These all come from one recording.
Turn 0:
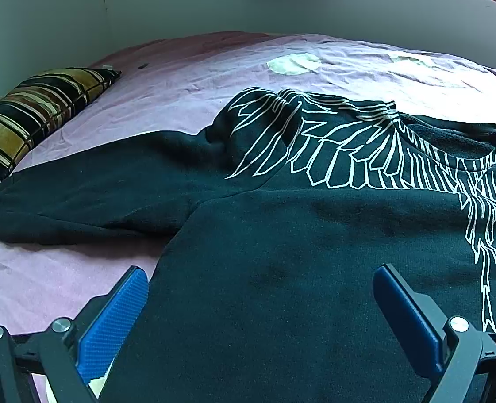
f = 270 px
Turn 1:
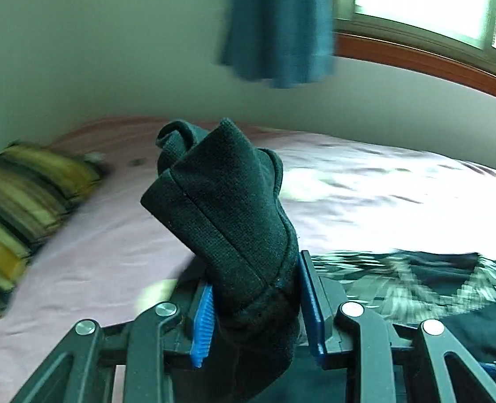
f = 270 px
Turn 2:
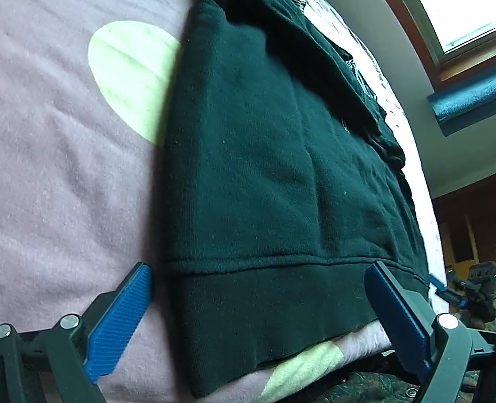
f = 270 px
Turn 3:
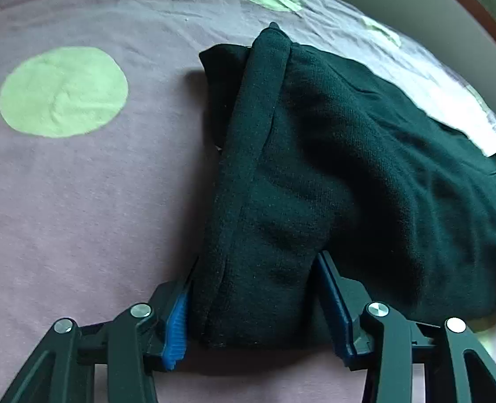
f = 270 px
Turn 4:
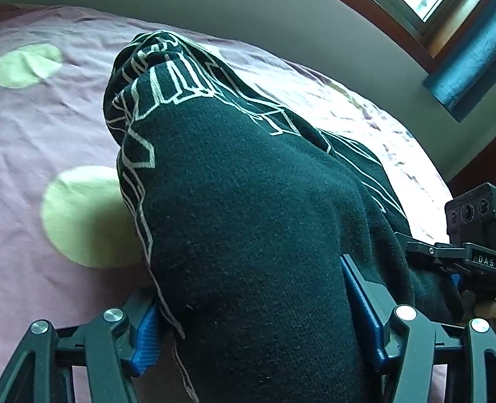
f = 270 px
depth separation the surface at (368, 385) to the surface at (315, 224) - 3 cm
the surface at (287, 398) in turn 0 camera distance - 14 cm
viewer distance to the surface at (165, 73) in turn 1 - 81 cm
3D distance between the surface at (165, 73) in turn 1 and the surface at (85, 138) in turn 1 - 34 cm
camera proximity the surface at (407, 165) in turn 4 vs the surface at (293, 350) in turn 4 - the surface at (293, 350) in turn 4
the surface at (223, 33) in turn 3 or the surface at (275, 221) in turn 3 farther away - the surface at (223, 33) in turn 3
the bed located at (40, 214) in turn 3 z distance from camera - 11 cm
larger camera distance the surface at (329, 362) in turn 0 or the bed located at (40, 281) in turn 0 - the bed located at (40, 281) in turn 0
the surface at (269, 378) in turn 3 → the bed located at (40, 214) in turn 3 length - 15 cm
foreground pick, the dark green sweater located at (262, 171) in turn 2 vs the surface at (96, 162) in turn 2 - the surface at (96, 162) in turn 2
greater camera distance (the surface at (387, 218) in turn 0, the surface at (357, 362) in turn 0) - the surface at (387, 218) in turn 0
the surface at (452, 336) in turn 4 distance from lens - 7 cm
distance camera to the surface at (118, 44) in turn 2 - 14 cm
